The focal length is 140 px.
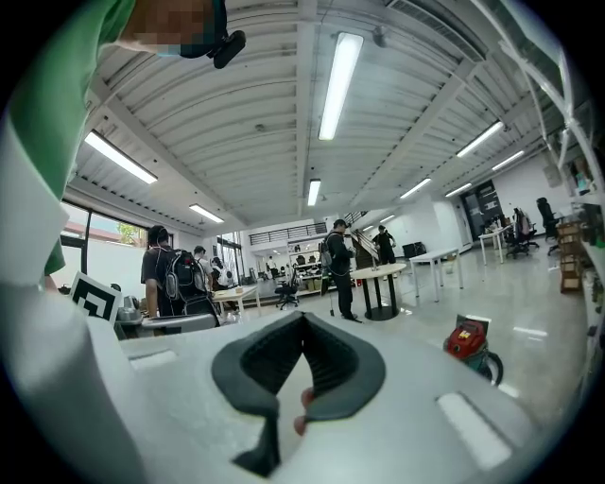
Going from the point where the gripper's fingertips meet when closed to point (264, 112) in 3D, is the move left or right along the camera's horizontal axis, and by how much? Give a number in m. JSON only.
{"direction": "left", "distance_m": 0.480}

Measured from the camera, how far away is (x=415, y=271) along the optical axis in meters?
2.243

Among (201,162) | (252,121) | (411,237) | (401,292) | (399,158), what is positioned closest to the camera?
(252,121)

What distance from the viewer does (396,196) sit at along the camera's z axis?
4.502 meters

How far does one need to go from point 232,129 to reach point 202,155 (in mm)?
677

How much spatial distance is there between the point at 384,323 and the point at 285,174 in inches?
122.73

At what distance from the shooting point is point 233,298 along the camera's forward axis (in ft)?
6.589

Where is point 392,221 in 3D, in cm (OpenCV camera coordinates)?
(365.4, -80.3, 526.2)

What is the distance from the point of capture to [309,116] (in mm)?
1521

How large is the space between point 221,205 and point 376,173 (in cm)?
381.4

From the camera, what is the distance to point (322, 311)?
2841 mm

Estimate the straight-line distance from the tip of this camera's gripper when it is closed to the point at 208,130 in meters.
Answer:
2.306

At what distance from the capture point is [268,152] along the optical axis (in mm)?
2054

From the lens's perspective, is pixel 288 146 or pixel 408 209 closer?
pixel 288 146

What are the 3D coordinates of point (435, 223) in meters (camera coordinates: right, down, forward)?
(4.447, -0.597, 3.774)

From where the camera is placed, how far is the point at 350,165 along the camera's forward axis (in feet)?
9.025

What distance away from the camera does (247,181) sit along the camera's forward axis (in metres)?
2.651

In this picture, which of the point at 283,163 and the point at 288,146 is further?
the point at 283,163

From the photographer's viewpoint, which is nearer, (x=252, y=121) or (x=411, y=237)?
(x=252, y=121)

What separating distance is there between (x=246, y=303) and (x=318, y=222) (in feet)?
11.887

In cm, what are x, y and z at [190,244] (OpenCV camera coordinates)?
(-387.4, 10.9, 409.6)

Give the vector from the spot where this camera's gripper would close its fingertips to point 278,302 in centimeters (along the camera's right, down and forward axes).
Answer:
(-68.2, 161.8, 351.6)

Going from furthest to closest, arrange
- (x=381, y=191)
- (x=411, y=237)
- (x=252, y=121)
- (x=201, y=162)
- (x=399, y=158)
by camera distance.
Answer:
1. (x=411, y=237)
2. (x=381, y=191)
3. (x=399, y=158)
4. (x=201, y=162)
5. (x=252, y=121)

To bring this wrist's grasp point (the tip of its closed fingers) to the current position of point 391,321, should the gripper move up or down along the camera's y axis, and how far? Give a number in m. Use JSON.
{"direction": "down", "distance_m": 1.103}

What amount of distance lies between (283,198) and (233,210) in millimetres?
1427

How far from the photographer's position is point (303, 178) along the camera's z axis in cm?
268.5

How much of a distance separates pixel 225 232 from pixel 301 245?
258.3 centimetres
